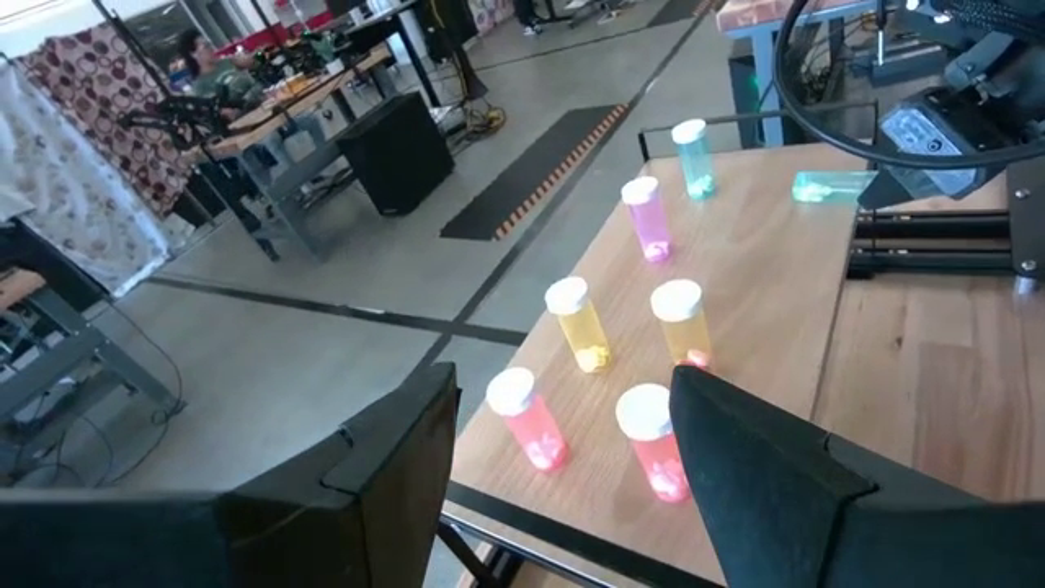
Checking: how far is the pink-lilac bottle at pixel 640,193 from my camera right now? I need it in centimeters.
Roughly 38.2 centimeters
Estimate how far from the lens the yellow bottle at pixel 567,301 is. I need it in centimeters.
Roughly 31.4 centimeters
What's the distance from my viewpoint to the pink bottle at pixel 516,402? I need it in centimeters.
Roughly 26.6 centimeters
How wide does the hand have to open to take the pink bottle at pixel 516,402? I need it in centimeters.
Roughly 2.2 centimeters
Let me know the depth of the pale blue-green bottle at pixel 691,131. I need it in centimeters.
Roughly 42.4 centimeters
